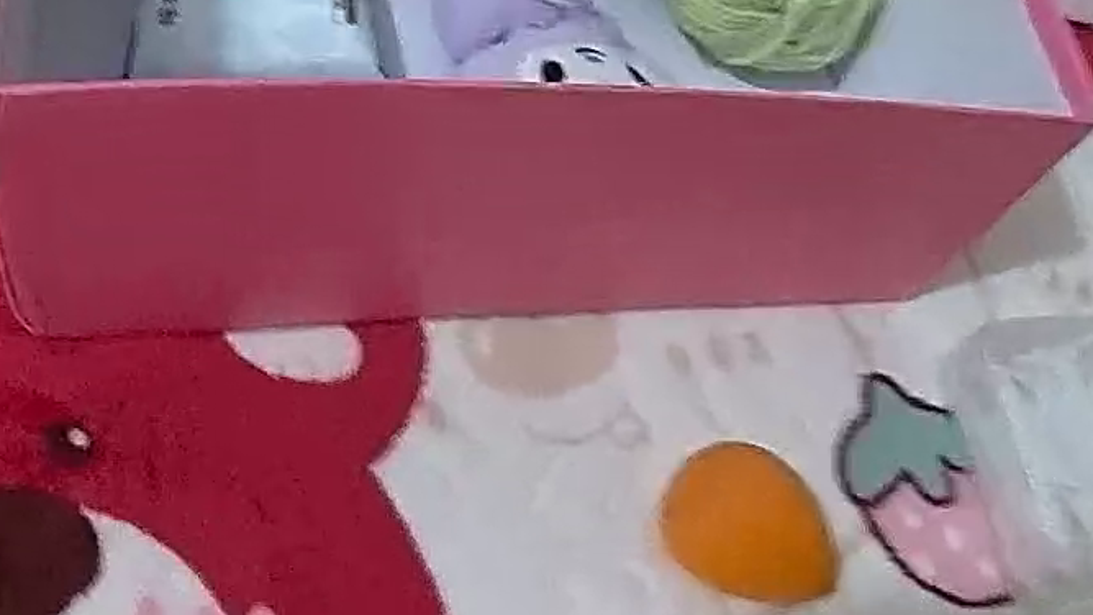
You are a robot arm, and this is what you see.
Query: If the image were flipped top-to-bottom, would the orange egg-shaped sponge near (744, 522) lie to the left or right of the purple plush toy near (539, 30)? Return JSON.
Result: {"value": "right"}
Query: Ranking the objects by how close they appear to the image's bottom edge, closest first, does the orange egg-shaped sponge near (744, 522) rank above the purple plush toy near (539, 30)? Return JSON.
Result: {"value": "yes"}
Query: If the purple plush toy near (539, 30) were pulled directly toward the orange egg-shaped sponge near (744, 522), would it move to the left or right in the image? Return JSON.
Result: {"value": "right"}
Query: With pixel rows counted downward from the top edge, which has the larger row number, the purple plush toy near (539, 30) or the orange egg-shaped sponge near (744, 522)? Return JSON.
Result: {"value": "the orange egg-shaped sponge"}
